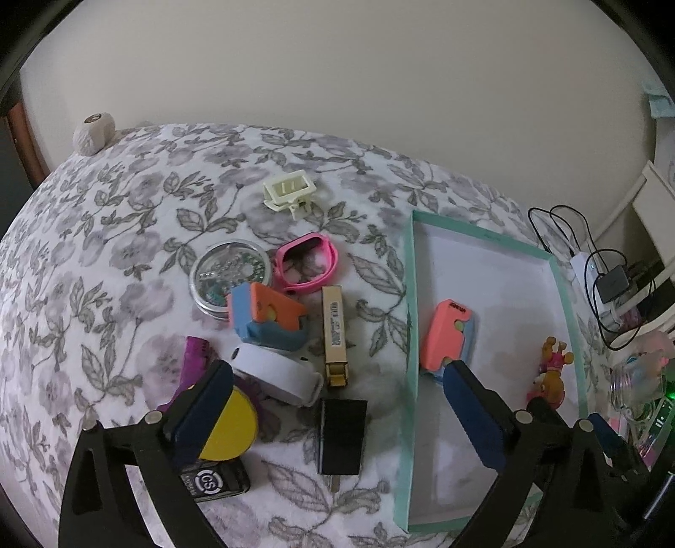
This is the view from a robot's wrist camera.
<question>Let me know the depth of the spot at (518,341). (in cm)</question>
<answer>22.0 cm</answer>
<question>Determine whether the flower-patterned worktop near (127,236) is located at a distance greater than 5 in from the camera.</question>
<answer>Yes</answer>
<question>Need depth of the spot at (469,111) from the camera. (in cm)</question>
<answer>29.7 cm</answer>
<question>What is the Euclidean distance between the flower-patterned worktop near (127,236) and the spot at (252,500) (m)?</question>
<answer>0.297 m</answer>
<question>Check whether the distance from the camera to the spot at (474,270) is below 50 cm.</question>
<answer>Yes</answer>
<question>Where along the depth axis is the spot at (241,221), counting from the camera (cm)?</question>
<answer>25.3 cm</answer>
